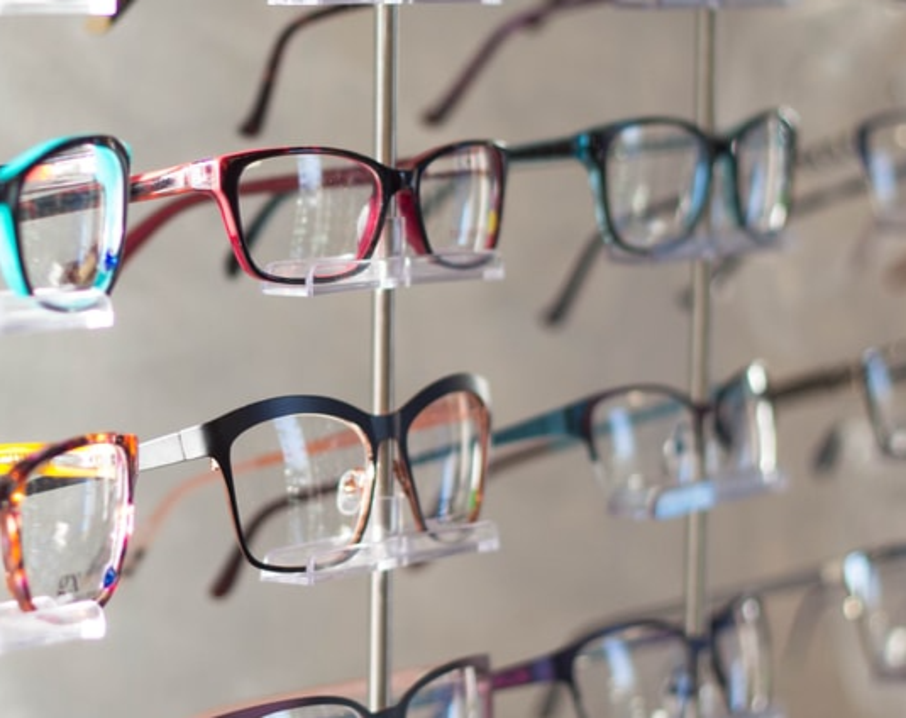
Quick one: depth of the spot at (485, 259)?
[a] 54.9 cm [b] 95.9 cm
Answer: b
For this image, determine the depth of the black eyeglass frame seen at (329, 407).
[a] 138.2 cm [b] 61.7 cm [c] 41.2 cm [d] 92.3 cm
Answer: d
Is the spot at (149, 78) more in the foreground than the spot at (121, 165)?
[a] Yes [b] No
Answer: b
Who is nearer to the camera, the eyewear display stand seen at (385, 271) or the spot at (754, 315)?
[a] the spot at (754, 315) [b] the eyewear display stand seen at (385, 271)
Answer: b
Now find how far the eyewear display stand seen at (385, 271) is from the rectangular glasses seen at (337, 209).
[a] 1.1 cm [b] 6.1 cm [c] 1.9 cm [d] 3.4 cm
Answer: d
